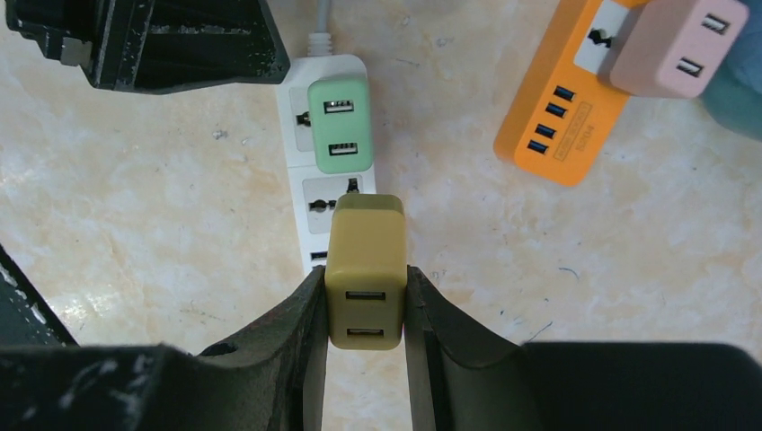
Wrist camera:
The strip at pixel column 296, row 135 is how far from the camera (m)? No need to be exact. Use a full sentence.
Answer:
Measured from the camera, the strip at pixel column 296, row 135 is 0.21 m away.
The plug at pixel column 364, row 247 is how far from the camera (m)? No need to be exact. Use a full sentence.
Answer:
Measured from the camera, the plug at pixel column 364, row 247 is 0.13 m away.
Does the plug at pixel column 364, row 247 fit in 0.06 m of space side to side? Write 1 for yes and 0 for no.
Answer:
1
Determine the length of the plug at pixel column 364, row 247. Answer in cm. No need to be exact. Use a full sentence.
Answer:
The length of the plug at pixel column 364, row 247 is about 5 cm.
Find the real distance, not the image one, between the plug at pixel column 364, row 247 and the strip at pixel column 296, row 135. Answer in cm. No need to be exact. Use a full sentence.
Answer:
The Euclidean distance from the plug at pixel column 364, row 247 to the strip at pixel column 296, row 135 measures 11 cm.
